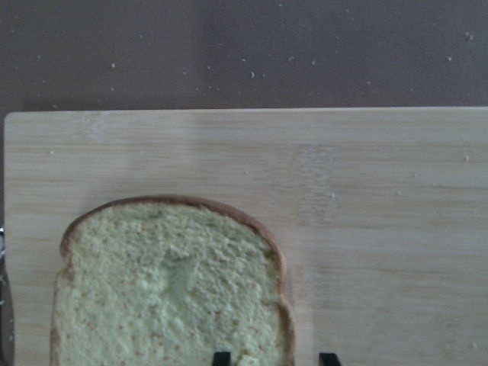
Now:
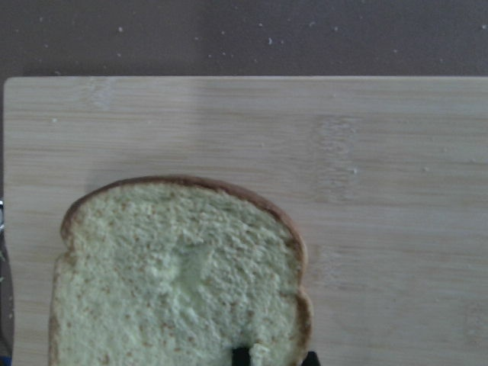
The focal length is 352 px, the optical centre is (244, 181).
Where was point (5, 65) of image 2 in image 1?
[6, 100]
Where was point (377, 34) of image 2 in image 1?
[351, 67]
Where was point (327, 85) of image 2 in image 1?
[305, 117]
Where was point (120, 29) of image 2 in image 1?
[113, 65]
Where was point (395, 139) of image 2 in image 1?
[369, 166]
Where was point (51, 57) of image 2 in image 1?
[49, 92]
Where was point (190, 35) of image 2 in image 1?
[178, 70]
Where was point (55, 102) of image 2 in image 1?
[52, 135]
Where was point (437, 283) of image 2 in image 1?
[413, 300]
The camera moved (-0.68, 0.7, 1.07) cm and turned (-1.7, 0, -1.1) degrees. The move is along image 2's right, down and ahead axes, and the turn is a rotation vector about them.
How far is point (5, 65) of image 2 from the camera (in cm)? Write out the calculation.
Same point in image 1: (6, 100)
Lens distortion: small
With the camera's turn undone = (6, 100) rotated by (1.7, 0, 1.1) degrees = (6, 84)
Disparity in y = 84 − 65 = 19 px
Pixels from centre = 84 − 181 = -97 px
Depth = (focal length × move down − pixels from centre × move ahead) / disparity = (352 × 0.7 − (-97) × 1.07) / 19 = (246.4 − (-103.79)) / 19 = 350.19 / 19 = 18.4 cm
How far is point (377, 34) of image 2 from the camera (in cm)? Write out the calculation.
Same point in image 1: (351, 67)
Lens distortion: small
With the camera's turn undone = (351, 67) rotated by (1.7, 0, 1.1) degrees = (354, 57)
Disparity in x = 354 − 377 = -23 px
Pixels from centre = 354 − 244 = 110 px
Depth = (focal length × move right − pixels from centre × move ahead) / disparity = (352 × (-0.68) − 110 × 1.07) / (-23) = (-239.36 − 117.7) / (-23) = -357.06 / (-23) = 15.5 cm
